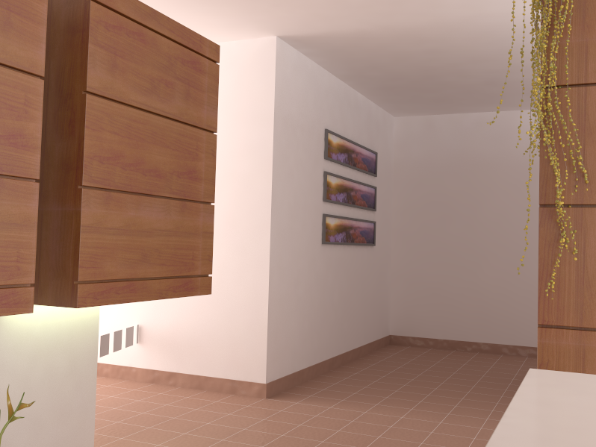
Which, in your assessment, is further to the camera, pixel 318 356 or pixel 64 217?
pixel 318 356

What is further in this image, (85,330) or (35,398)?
(85,330)

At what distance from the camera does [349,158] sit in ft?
19.6

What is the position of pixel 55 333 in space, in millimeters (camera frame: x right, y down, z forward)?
(-1002, 454, 2740)

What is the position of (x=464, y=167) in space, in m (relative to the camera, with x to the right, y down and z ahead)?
(1.76, -0.59, 7.00)

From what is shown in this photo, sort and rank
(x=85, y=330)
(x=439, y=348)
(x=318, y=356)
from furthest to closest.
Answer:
(x=439, y=348) > (x=318, y=356) > (x=85, y=330)

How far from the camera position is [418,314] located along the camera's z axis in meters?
7.13

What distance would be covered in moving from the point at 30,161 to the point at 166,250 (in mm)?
809

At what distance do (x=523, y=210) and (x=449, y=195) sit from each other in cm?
77

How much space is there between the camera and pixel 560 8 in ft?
7.13

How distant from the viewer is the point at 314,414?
4117 millimetres

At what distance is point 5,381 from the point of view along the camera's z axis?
2511 mm

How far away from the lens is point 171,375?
4.81m

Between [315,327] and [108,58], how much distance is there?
10.8 feet

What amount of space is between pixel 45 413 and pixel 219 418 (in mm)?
1444

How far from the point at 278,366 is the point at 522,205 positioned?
339 cm

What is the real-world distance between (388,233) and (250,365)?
120 inches

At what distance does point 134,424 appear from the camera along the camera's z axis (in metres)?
3.77

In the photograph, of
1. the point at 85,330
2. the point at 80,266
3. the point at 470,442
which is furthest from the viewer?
the point at 470,442

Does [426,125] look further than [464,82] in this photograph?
Yes

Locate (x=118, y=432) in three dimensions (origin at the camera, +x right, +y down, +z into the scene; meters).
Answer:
(-0.98, 1.14, 3.61)

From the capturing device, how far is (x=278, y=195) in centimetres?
465

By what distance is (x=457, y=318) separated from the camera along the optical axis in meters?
6.96
